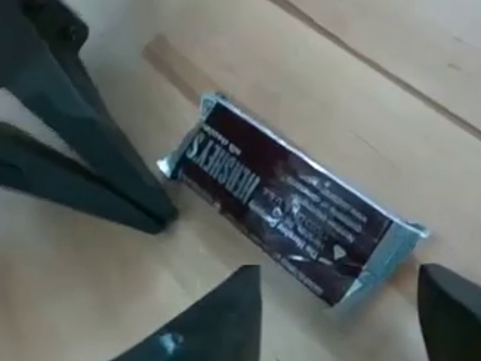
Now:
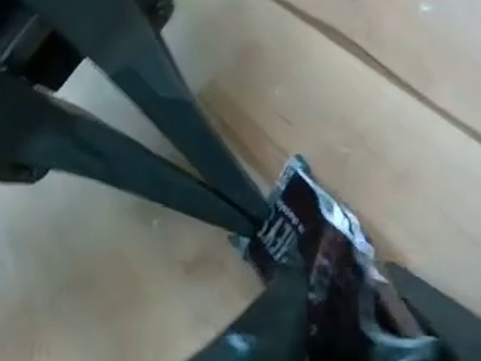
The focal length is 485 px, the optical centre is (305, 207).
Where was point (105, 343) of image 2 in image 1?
[75, 272]
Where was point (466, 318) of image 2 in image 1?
on the gripper
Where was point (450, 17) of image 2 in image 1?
out of view
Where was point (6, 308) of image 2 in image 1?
out of view
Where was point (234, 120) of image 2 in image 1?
[179, 70]
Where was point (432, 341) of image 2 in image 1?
on the gripper
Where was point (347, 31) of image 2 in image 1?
out of view
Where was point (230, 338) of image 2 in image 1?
on the gripper
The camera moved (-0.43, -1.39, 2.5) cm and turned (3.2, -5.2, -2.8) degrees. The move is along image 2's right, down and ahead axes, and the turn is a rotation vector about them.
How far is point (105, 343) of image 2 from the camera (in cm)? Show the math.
Match in image 1: (75, 272)
Lens distortion: small
Without the rotation = (75, 272) rotated by (-3.2, 5.2, 2.8) degrees = (122, 287)
Disparity in y = 287 − 343 = -56 px
Pixels from centre = 287 − 207 = 80 px
Depth = (focal length × move down − pixels from centre × move ahead) ÷ disparity = (485 × (-1.39) − 80 × 2.5) ÷ (-56) = (-674.15 − 200) ÷ (-56) = -874.15 ÷ (-56) = 15.6 cm
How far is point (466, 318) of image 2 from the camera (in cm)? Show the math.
Match in image 1: it moves with the camera, so can't triangulate
Estimated depth ≈ 7.7 cm
